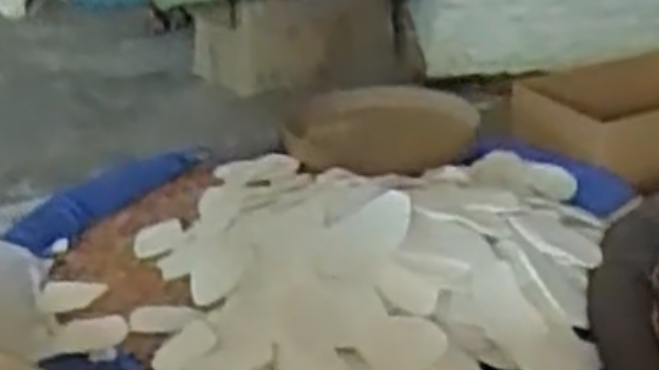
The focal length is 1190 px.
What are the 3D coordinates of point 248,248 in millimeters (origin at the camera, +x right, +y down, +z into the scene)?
(-100, 78, 1475)

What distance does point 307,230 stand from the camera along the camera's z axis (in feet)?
4.594

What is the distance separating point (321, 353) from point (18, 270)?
573mm

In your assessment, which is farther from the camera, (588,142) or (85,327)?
(588,142)

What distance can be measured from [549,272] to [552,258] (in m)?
0.033

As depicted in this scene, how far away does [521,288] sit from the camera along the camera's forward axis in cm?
125.1

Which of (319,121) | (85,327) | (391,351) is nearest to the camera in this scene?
(391,351)

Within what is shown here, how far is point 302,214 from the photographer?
144.9 centimetres

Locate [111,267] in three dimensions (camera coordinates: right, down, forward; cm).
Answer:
(-31.1, 11.8, 171.7)

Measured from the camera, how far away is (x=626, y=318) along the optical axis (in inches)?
50.97

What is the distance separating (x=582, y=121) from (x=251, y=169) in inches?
22.56

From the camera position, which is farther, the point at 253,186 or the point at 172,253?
the point at 253,186

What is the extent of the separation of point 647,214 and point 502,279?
13.08 inches

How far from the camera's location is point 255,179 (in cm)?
194.9

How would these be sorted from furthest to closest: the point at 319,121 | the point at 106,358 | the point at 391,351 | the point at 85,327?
the point at 319,121
the point at 85,327
the point at 106,358
the point at 391,351

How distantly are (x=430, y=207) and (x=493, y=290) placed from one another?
192mm

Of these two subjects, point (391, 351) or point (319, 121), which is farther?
point (319, 121)

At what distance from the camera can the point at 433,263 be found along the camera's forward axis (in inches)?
50.21

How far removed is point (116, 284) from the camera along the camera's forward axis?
1.688 metres

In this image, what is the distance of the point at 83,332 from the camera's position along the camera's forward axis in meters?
1.498

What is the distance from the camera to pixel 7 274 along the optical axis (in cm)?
162.7

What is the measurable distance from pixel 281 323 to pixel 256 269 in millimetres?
174

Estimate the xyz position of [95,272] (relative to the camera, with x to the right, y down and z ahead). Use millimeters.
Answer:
(-334, 126, 1719)
